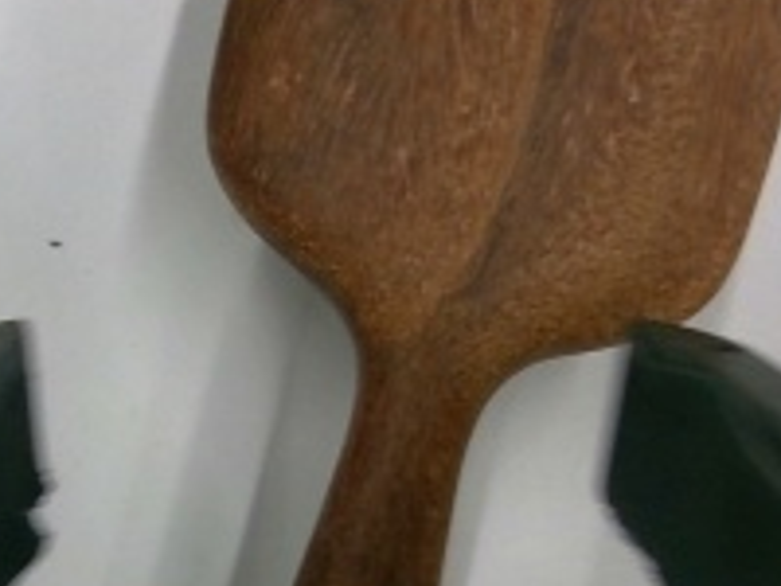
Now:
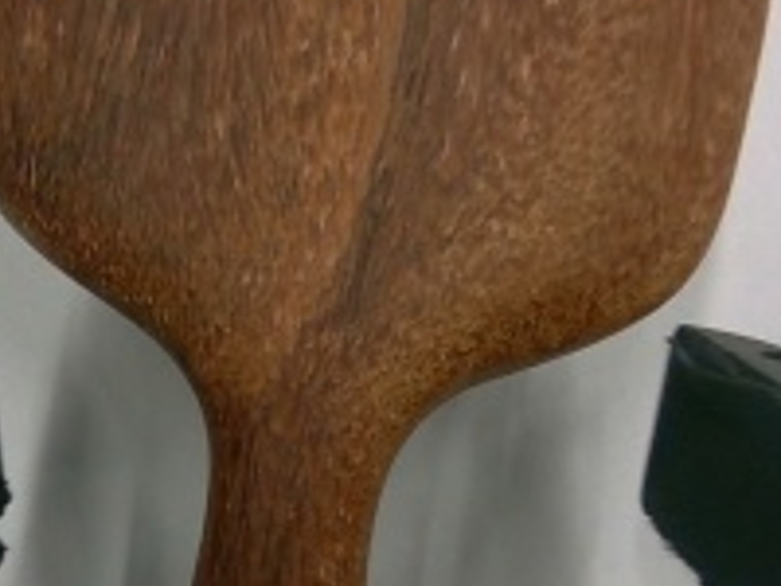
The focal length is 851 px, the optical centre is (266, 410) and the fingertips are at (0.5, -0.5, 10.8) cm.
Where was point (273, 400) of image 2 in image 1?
[414, 345]
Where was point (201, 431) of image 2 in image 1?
[351, 368]
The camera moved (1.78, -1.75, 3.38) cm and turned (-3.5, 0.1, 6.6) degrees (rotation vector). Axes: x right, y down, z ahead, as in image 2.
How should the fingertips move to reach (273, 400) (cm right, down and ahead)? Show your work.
Match in image 1: (414, 345)
Lens distortion: small
With the camera's turn undone = (414, 345) rotated by (3.5, -0.1, -6.6) degrees = (402, 276)
Parallax in x = 402 - 273 = 129 px
Pixels from centre = 402 - 266 = 136 px
Depth = (focal length * move right - pixels from centre * move ahead) / parallax = (851 * 1.78 - 136 * 3.38) / 129 = (1514.78 - 459.68) / 129 = 1055.1 / 129 = 8.2 cm
Right of the camera = (x - centre x) * depth / focal length = (273 - 266) * 8.2 / 851 = 0.1 cm
Down from the camera = (y - centre y) * depth / focal length = (400 - 410) * 8.2 / 851 = -0.1 cm
Offset = (right, down, depth) - fingertips = (0.1, -0.1, 8.2) - (0.5, -0.5, 10.8) = (-0.4, 0.4, -2.6) cm
Is that point where the fingertips would close? maybe
